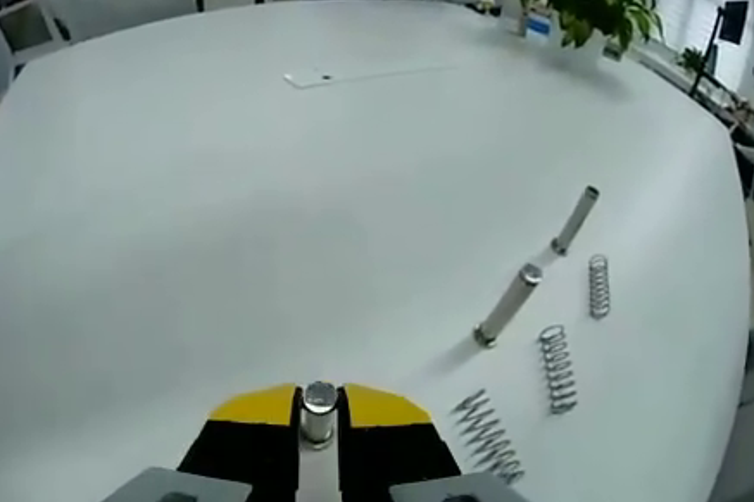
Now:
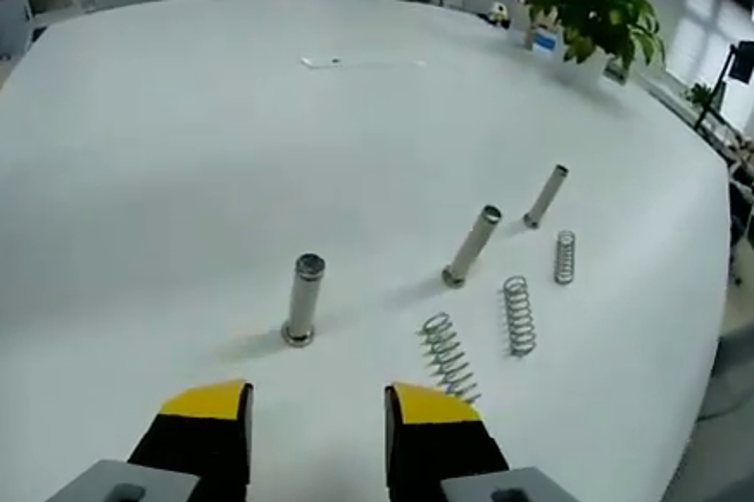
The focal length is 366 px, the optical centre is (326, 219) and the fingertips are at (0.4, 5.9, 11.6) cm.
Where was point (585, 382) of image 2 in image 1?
[626, 425]
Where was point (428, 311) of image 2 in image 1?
[463, 384]
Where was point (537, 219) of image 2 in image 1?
[566, 245]
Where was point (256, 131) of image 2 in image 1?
[249, 175]
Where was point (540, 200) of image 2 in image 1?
[569, 225]
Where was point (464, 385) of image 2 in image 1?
[505, 461]
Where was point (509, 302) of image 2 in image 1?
[547, 353]
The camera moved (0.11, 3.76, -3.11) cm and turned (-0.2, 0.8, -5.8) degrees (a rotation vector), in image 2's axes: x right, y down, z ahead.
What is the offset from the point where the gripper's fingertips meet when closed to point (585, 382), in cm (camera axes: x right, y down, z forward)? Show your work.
In image 1: (626, 425)
Lens distortion: too large to triangulate
Depth by eye ≈ 17.1 cm
Right of the camera ≈ 16.4 cm
Down from the camera ≈ 10.2 cm
From the fingertips = (right, down, depth) - fingertips = (16.4, 10.2, 17.1) - (0.4, 5.9, 11.6) = (16.0, 4.3, 5.5) cm
Between the fingers? no
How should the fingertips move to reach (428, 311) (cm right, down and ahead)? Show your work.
In image 1: (463, 384)
Lens distortion: too large to triangulate
Depth by eye ≈ 20.3 cm
Right of the camera ≈ 6.0 cm
Down from the camera ≈ 5.3 cm
From the fingertips = (right, down, depth) - fingertips = (6.0, 5.3, 20.3) - (0.4, 5.9, 11.6) = (5.6, -0.6, 8.7) cm
Between the fingers? no
